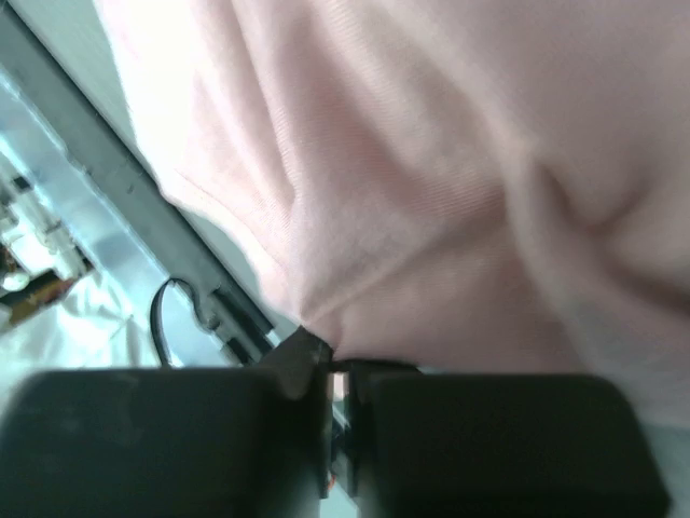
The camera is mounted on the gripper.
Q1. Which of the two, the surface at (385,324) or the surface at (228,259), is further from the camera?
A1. The surface at (228,259)

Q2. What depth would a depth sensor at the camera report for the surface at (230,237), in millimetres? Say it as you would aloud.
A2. Two hundred seven millimetres

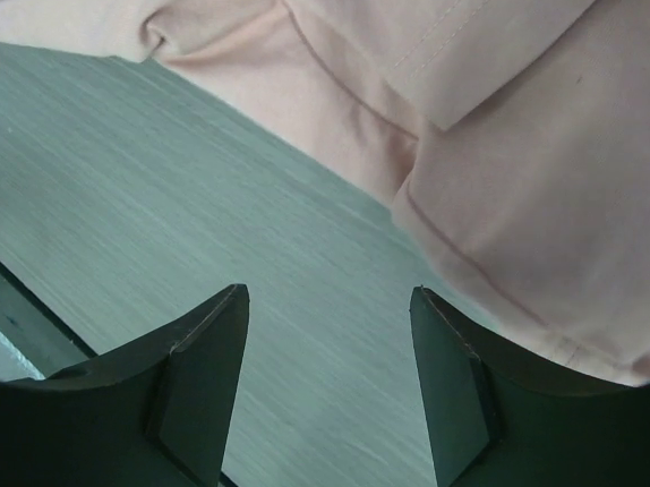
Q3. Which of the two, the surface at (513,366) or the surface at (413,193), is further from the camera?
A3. The surface at (413,193)

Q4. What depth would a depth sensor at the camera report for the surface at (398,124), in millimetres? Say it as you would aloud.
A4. One hundred sixty-six millimetres

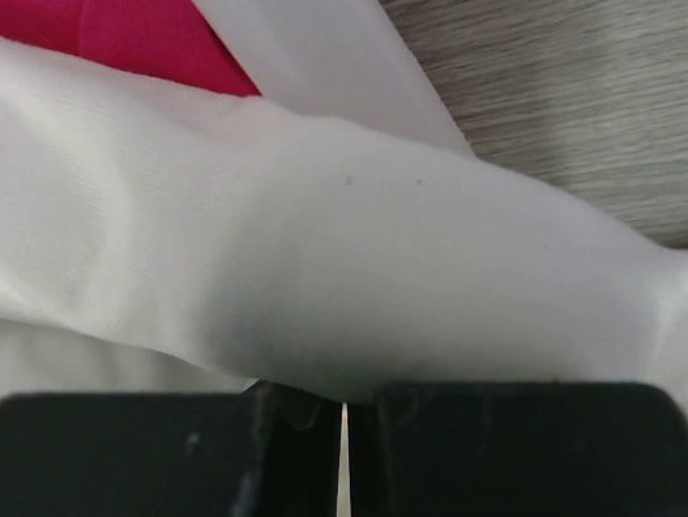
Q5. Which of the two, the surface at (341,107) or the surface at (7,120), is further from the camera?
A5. The surface at (341,107)

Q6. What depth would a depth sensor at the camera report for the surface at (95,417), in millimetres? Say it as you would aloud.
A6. Thirty-four millimetres

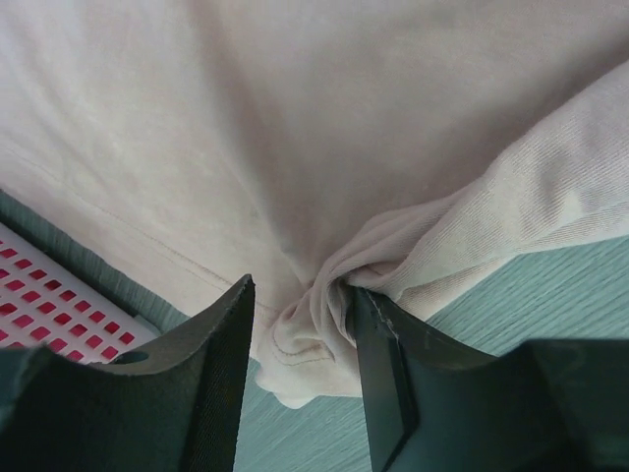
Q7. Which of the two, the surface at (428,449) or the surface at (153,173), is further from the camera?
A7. The surface at (153,173)

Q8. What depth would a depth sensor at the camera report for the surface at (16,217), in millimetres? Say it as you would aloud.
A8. Two hundred thirty-five millimetres

